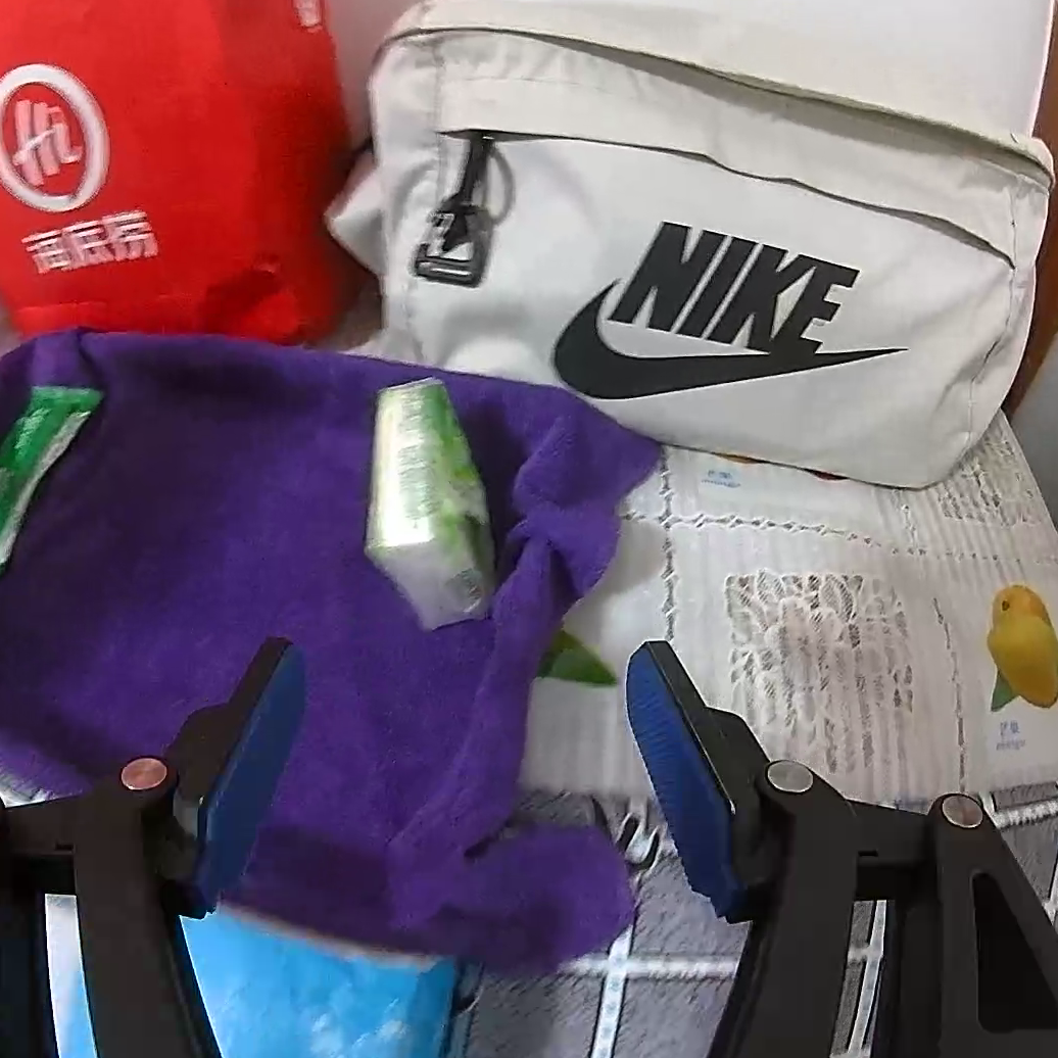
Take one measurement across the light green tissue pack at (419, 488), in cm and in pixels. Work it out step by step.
Physical span ≈ 8.7 cm
Opposite edges: (402, 385), (442, 626)
Apparent span = sqrt((442 - 402)^2 + (626 - 385)^2) = 244 px
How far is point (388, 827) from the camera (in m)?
0.18
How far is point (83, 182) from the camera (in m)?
0.24
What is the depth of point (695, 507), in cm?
25.0
